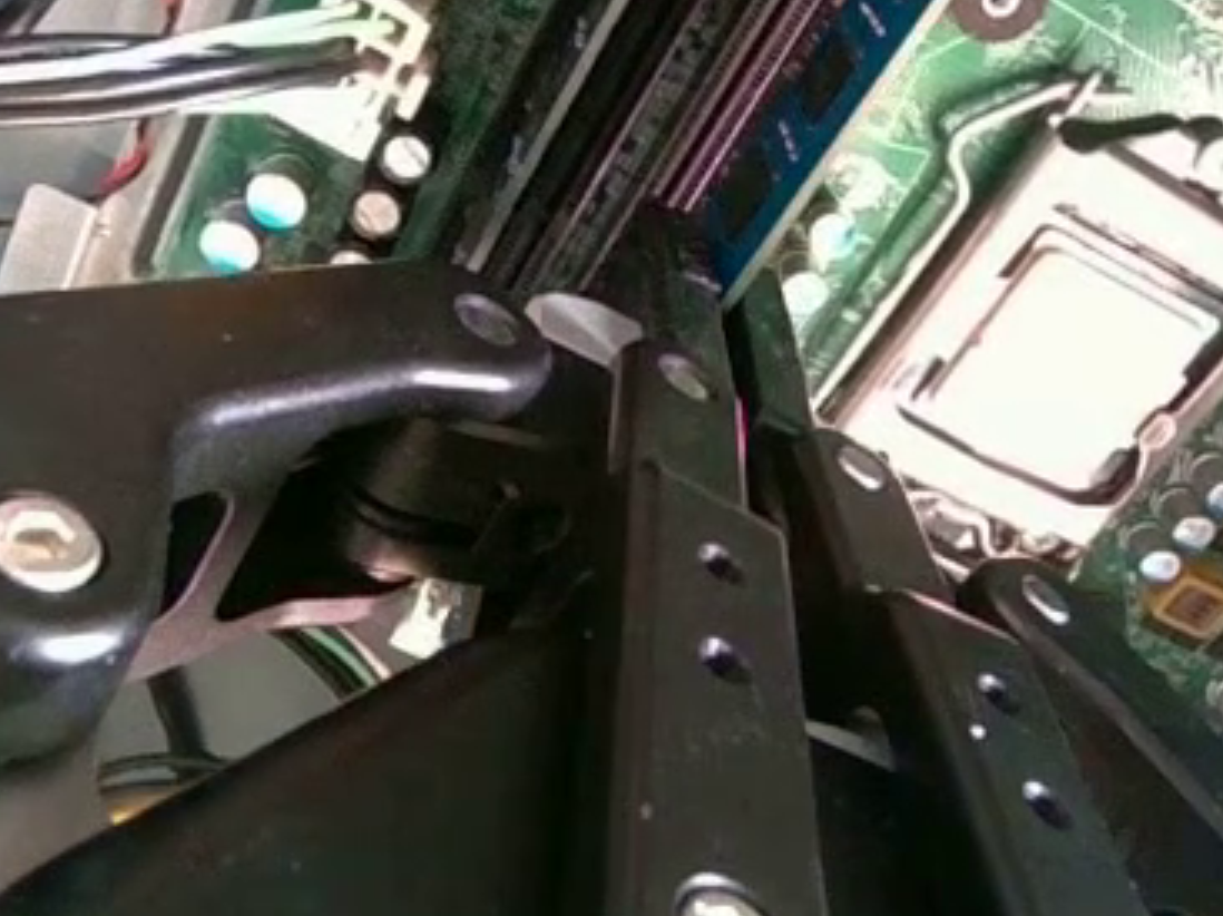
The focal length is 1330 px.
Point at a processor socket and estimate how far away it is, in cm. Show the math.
Pixel: (1037, 372)
Opposite edges: (934, 487), (1202, 193)
Apparent size = √((1202 - 934)² + (487 - 193)²) = 398 px
Real size ≈ 5.5 cm
Distance from the camera = focal length × real size / apparent size = 1330 × 5.5 / 398 = 18.4 cm
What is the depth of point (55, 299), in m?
0.092
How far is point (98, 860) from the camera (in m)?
0.063
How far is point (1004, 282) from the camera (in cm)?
17.9
